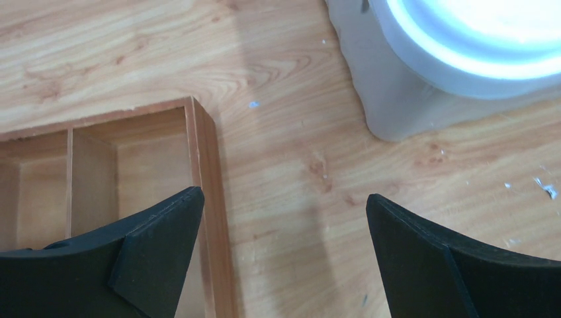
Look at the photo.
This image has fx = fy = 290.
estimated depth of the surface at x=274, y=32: 10in
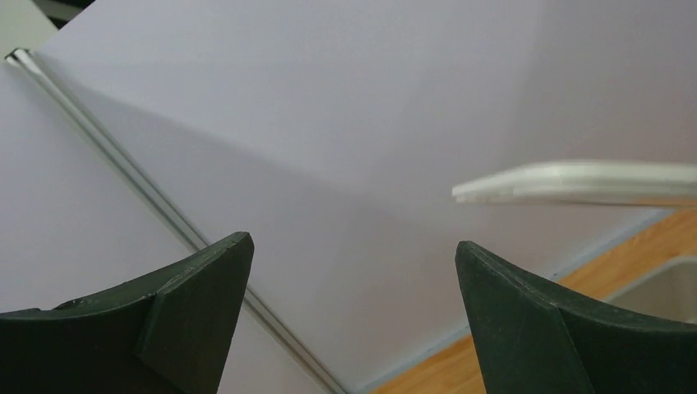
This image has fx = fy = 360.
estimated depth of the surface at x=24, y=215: 26in
